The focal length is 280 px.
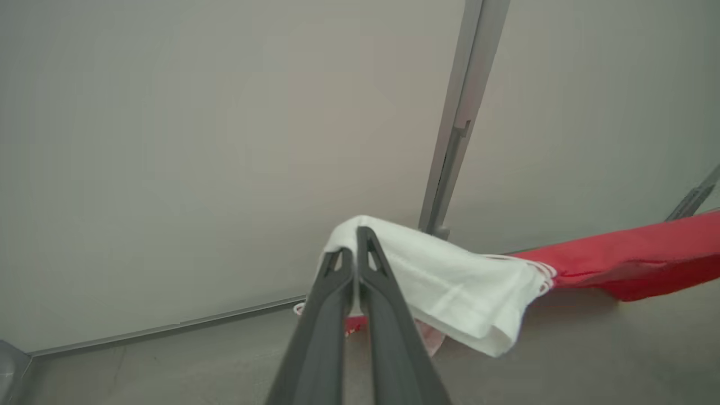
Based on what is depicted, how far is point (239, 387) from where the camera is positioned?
11.38 inches

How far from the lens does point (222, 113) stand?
0.307m

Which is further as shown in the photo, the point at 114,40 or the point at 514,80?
the point at 514,80

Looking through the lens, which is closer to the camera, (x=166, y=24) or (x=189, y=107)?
(x=166, y=24)

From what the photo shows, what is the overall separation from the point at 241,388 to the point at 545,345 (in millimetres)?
352

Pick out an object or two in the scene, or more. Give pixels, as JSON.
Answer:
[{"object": "metal post", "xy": [462, 112]}]

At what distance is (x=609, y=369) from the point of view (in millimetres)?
296

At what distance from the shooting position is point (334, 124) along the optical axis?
349 mm

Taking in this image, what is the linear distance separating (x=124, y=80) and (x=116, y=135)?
61 mm

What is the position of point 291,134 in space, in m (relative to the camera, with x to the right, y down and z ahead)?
(-0.087, -0.100, 0.341)

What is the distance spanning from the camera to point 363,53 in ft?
1.040

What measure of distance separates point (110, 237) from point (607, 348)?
2.157 feet

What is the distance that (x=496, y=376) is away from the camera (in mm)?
292

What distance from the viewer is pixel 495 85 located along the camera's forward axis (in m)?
0.405

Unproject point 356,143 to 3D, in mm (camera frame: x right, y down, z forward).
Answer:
(-7, -96, 374)

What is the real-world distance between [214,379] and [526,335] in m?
0.371

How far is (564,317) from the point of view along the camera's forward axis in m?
0.349

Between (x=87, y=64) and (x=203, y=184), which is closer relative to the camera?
(x=87, y=64)
